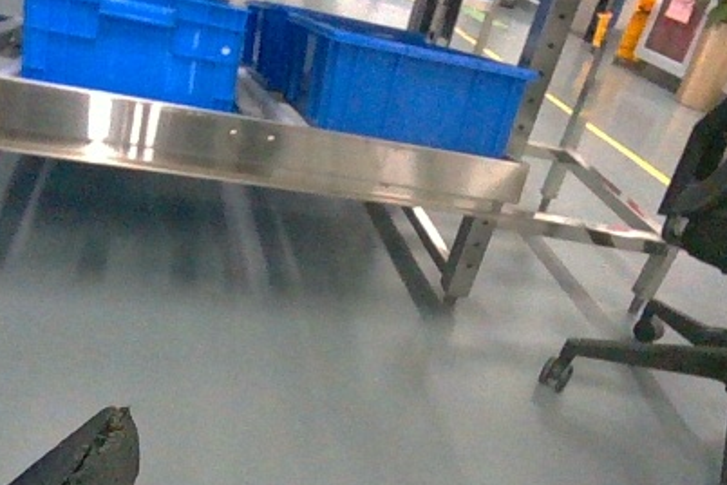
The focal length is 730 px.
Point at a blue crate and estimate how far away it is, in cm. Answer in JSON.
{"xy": [103, 31], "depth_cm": 100.4}
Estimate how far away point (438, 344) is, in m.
1.42
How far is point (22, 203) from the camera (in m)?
1.50
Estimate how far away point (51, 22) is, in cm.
98.2
